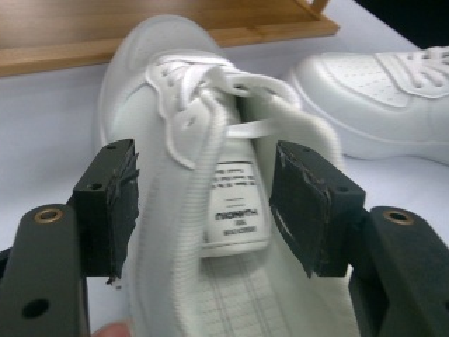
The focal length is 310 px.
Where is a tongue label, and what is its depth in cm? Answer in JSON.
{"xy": [237, 228], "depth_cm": 14.3}
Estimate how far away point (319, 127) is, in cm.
10.4
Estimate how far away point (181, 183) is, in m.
0.104
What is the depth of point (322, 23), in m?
0.423
